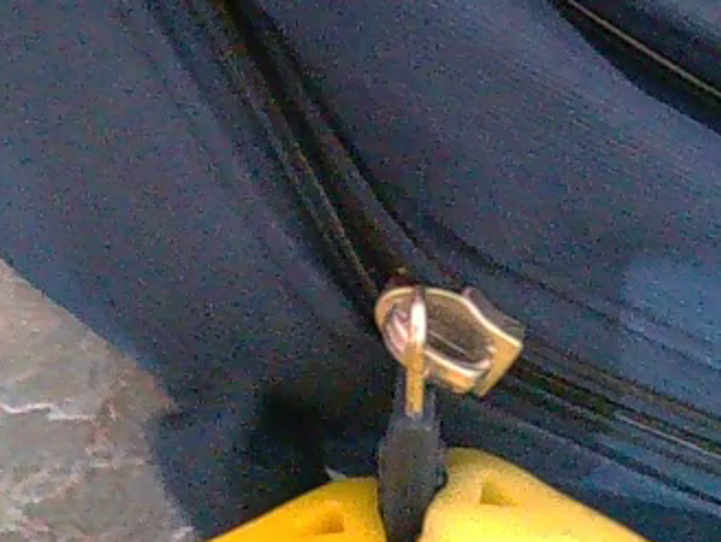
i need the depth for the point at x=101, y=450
138 millimeters
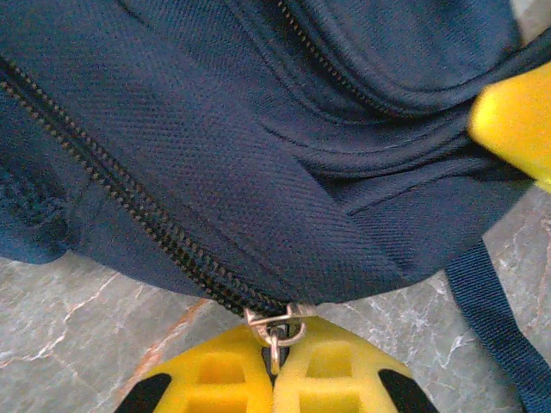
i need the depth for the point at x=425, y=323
136 millimeters
